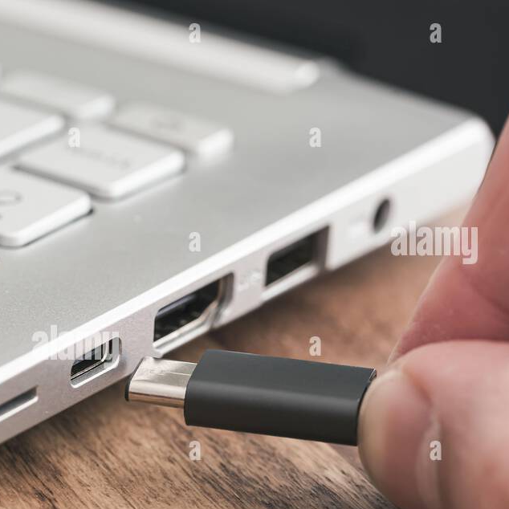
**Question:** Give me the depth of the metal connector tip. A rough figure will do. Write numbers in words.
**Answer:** Two hundred fifteen millimetres

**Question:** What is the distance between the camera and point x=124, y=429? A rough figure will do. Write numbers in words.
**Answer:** Two hundred twenty-eight millimetres

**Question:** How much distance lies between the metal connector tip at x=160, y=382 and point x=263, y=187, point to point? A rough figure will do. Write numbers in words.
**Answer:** Forty-five millimetres

